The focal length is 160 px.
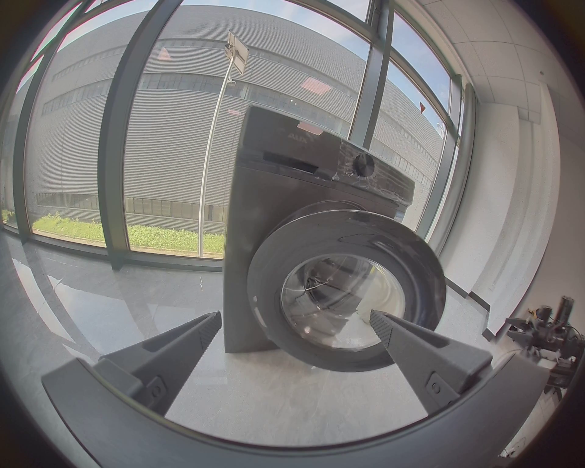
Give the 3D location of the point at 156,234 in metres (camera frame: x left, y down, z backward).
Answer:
(0.880, 0.010, -0.834)

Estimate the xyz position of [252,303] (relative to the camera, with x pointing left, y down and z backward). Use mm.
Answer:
(106, 189, -401)

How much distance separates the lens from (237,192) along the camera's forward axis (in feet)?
0.998

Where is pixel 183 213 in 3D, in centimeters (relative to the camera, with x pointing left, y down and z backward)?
(66.2, -12.3, -84.9)

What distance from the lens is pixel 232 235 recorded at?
0.340 metres

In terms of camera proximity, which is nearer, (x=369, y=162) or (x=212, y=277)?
(x=369, y=162)

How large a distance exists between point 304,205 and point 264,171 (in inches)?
4.76

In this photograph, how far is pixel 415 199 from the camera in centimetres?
148.4

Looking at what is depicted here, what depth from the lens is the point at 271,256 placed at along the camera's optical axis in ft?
1.130

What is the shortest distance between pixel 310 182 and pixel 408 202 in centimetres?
39.4

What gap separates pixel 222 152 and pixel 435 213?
243.8cm

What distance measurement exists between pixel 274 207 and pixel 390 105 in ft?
4.489

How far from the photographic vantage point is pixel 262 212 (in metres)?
0.340

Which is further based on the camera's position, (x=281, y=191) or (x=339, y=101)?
(x=339, y=101)

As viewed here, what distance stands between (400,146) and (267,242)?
1.475 m

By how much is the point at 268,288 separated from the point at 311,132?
1.220 ft

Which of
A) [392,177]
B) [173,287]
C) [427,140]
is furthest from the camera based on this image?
[427,140]

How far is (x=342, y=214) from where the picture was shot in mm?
263

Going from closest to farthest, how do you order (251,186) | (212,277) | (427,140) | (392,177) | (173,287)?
(251,186)
(392,177)
(173,287)
(212,277)
(427,140)

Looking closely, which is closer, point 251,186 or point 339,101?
point 251,186

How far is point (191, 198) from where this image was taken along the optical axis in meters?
0.833

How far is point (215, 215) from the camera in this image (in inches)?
36.43

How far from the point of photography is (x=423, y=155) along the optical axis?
1.260 meters
